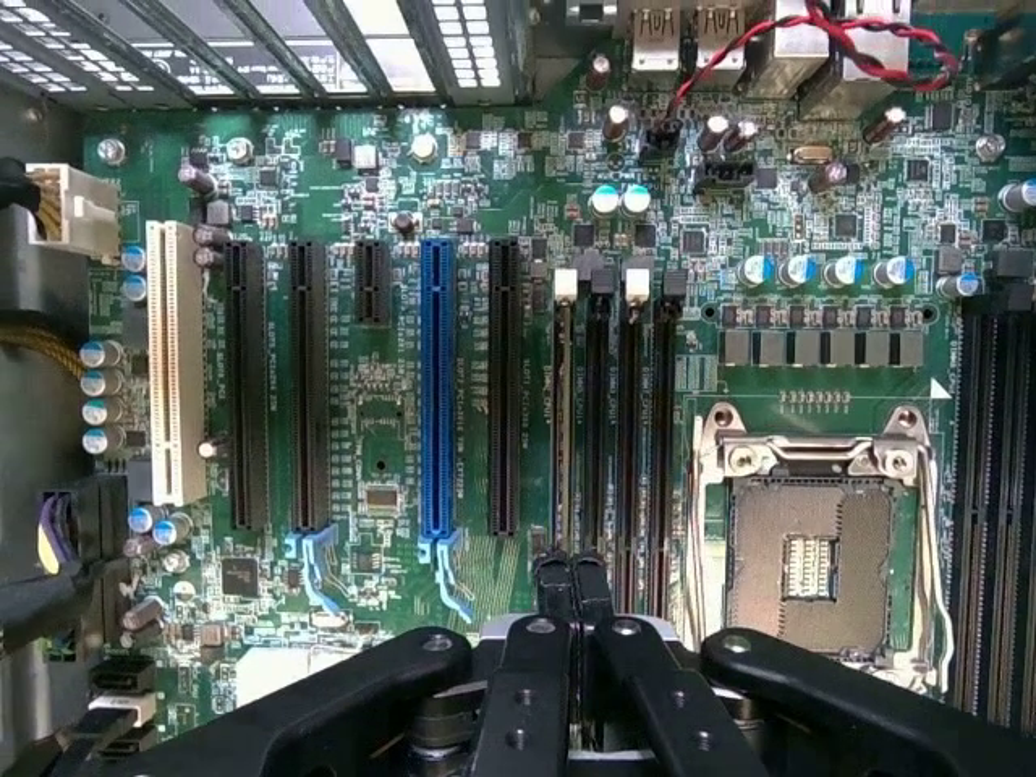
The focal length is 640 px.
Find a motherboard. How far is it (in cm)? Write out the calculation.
Position in the image: (441, 347)
Endpoints: (91, 413), (959, 367)
Apparent span = sqrt((959 - 91)^2 + (413 - 367)^2) = 869 px
Physical span ≈ 26.8 cm
Distance from the camera = focal length * physical span / apparent span = 640 * 26.8 / 869 = 19.7 cm
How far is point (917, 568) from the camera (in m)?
0.196
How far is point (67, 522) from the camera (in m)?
0.181
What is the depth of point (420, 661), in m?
0.096
